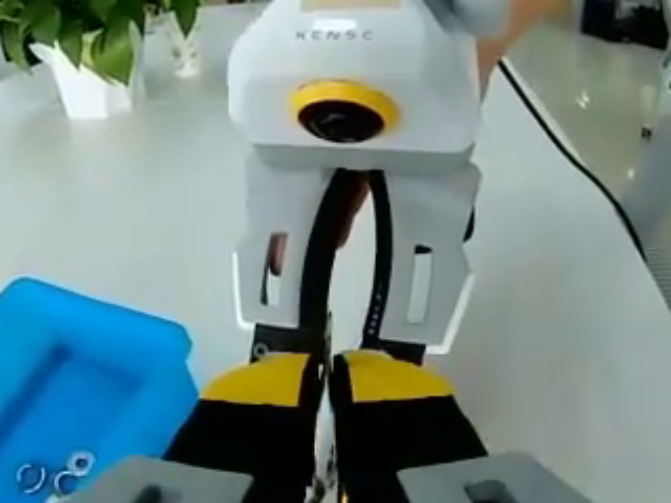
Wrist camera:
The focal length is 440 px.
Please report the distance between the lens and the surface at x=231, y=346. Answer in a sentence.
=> The distance from the camera to the surface at x=231, y=346 comes out to 24.3 cm.
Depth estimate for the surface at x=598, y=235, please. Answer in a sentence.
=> As far as I can tell, the surface at x=598, y=235 is 29.6 cm from the camera.
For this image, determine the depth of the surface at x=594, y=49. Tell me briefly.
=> The surface at x=594, y=49 sits 403.4 cm from the camera.
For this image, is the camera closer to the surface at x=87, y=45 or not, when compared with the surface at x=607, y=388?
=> no
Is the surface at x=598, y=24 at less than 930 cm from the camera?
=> yes
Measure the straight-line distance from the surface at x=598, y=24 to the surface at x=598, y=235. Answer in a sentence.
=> Between the surface at x=598, y=24 and the surface at x=598, y=235, the distance is 549.4 cm.
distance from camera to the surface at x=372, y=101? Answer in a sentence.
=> As far as I can tell, the surface at x=372, y=101 is 10.2 cm from the camera.
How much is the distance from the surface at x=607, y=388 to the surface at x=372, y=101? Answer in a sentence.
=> As the crow flies, the surface at x=607, y=388 to the surface at x=372, y=101 is 20.0 cm.
